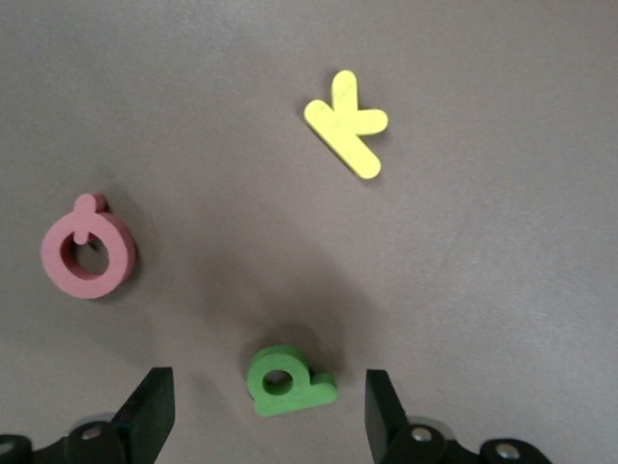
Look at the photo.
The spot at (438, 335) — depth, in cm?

16.6 cm.

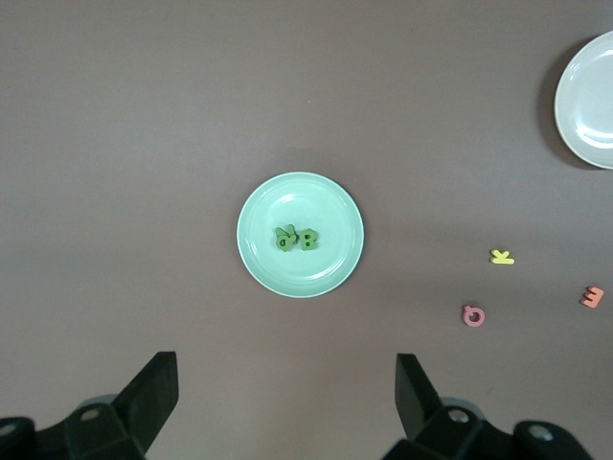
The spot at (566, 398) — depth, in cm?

62.7 cm.

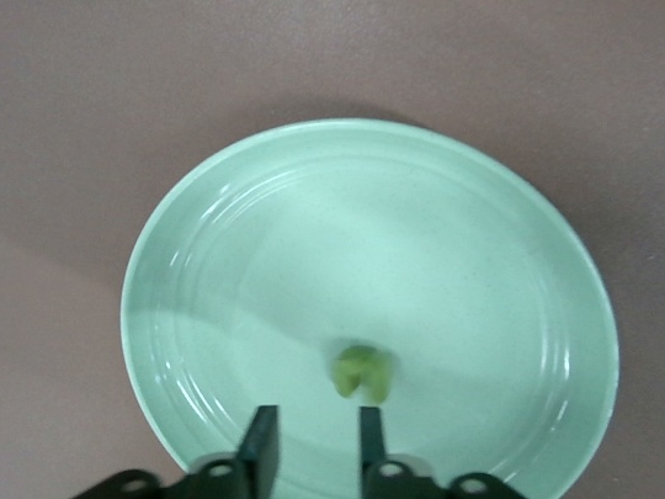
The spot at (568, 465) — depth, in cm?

18.5 cm.

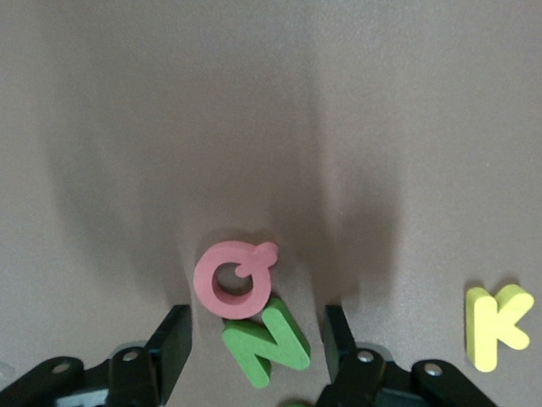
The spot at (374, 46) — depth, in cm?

12.8 cm.

